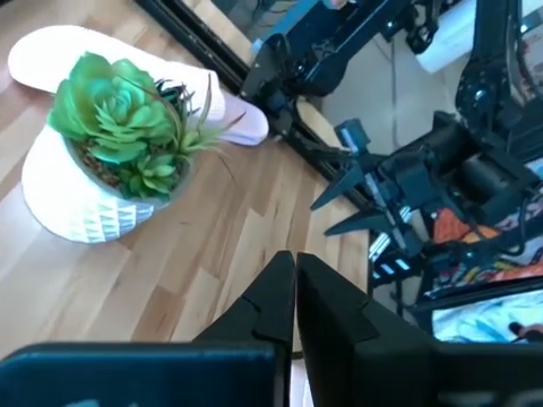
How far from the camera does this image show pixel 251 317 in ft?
0.214

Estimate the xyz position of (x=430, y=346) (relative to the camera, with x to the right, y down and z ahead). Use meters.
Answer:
(0.017, 0.016, 0.040)

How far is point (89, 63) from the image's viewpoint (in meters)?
0.299

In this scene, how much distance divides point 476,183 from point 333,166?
37.7 centimetres

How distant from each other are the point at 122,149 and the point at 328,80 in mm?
468

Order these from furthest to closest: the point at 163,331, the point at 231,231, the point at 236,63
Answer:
the point at 236,63 → the point at 231,231 → the point at 163,331

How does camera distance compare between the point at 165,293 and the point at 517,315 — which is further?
the point at 517,315

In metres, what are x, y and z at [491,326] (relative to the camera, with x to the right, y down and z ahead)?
(1.315, 0.734, 2.181)

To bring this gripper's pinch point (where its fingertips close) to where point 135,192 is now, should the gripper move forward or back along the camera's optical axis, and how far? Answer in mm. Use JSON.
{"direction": "forward", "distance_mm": 202}

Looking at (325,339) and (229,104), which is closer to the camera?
(325,339)

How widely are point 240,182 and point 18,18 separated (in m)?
0.357

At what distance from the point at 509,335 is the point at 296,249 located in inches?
82.33

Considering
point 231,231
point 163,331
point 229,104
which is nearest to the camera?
point 163,331

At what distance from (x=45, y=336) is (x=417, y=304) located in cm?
253.7

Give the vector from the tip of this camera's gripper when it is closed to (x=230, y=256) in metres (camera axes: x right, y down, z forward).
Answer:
(-0.068, 0.055, 0.414)

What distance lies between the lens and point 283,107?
718 mm

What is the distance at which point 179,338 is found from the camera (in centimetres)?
42.1

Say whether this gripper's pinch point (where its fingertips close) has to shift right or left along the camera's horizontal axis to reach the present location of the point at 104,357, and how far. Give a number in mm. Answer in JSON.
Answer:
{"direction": "left", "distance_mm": 24}

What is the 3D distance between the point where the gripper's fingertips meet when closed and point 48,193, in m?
0.303

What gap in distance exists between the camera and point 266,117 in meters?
0.715

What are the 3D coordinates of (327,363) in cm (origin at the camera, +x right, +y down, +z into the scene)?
(1.1, 3.3, 7.4)

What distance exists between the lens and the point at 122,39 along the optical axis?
0.541 meters

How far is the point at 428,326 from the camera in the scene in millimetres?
2391

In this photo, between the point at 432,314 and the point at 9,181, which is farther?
the point at 432,314

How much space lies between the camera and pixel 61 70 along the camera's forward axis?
1.397 feet

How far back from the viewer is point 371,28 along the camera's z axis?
2.064 feet
